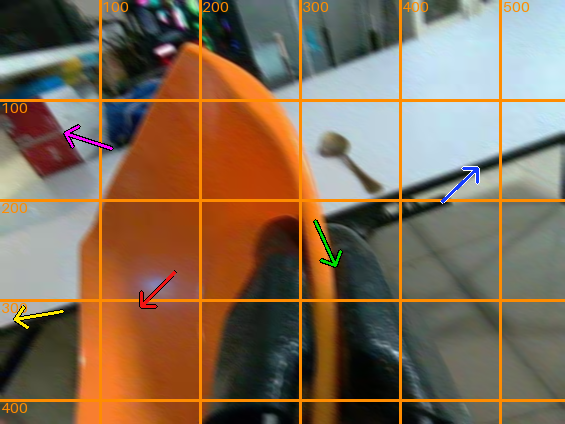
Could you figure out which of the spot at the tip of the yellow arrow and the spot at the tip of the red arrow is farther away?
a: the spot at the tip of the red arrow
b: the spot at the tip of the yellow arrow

b: the spot at the tip of the yellow arrow

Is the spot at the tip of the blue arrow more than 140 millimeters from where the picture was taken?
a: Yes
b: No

a: Yes

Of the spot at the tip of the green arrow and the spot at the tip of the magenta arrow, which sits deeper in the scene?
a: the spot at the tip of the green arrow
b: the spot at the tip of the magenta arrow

b: the spot at the tip of the magenta arrow

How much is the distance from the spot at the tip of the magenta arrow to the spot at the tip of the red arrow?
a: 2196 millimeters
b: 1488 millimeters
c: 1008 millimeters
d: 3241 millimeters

c: 1008 millimeters

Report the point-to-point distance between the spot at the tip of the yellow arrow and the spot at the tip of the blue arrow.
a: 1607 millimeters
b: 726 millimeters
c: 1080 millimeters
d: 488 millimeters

d: 488 millimeters

